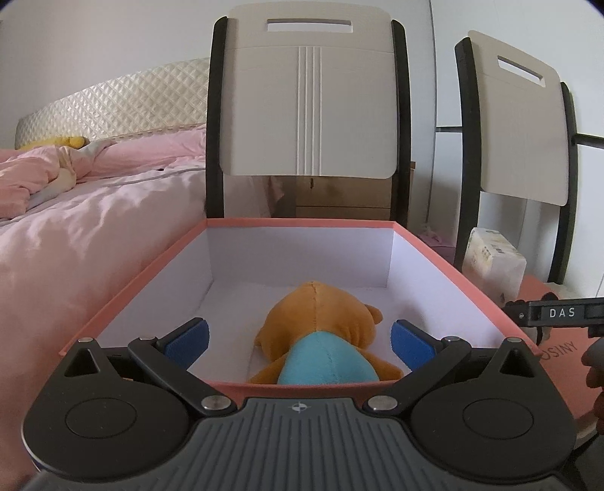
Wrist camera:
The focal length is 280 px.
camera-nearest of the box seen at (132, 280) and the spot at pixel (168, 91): The box seen at (132, 280).
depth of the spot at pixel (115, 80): 1023 millimetres.
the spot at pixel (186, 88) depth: 1052 millimetres.
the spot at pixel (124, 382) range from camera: 61 millimetres.
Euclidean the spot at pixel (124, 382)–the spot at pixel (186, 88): 1350 millimetres.
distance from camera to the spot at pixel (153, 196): 358 millimetres.
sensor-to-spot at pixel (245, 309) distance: 391 millimetres.
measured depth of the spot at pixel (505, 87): 368 millimetres.
